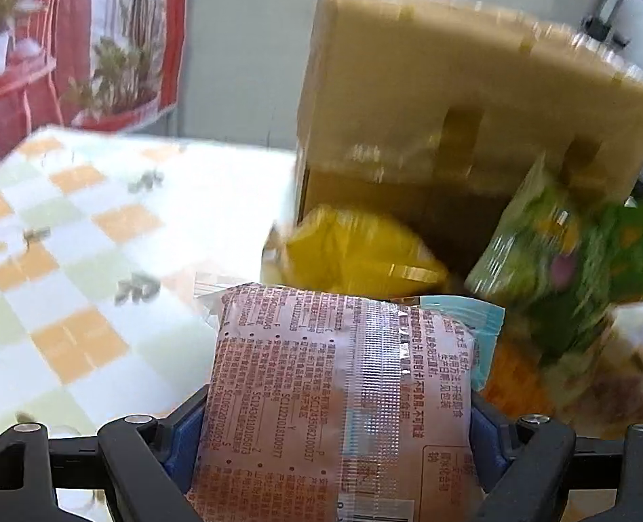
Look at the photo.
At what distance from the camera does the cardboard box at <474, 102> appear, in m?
0.341

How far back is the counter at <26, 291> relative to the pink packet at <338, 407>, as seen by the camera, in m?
0.212

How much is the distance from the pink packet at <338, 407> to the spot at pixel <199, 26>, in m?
1.676

